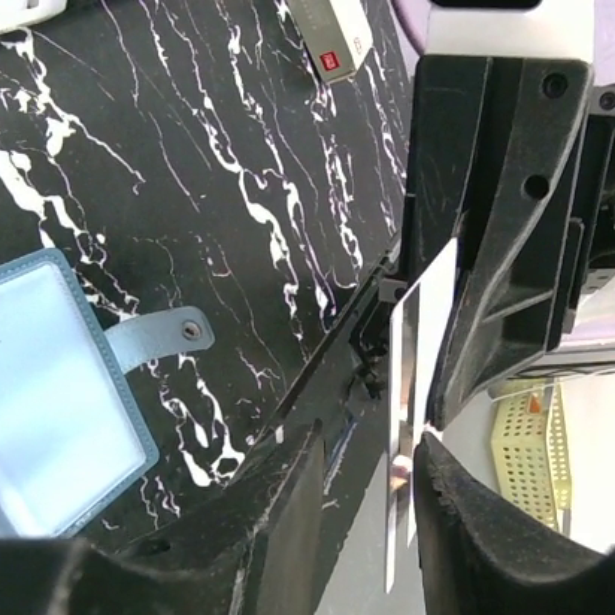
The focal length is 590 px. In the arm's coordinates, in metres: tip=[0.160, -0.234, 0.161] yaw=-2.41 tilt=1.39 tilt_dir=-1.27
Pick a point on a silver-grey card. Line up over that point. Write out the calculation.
Silver-grey card: at (411, 388)
Where the gripper would land: (3, 451)
Offset right in the image ~ 0.000 m
Offset up in the image ~ 0.012 m
Image right, in the arm's axes = (cos(yaw), sin(yaw)) = (cos(-2.41), sin(-2.41)) = (-0.744, -0.668)
Image up, in the arm's axes = (-sin(yaw), cos(yaw)) = (0.668, -0.744)
Move = offset right * image right + offset up * image up = 0.000 * (-0.744, -0.668) + 0.012 * (0.668, -0.744) = (0.008, -0.009) m
Goal = tip + move = (0.160, -0.234) + (0.008, -0.009) = (0.168, -0.243) m
Distance to move = sqrt(0.008**2 + (-0.009)**2) = 0.012 m
Already lined up (within 0.02 m)? 0.012 < 0.02, so yes
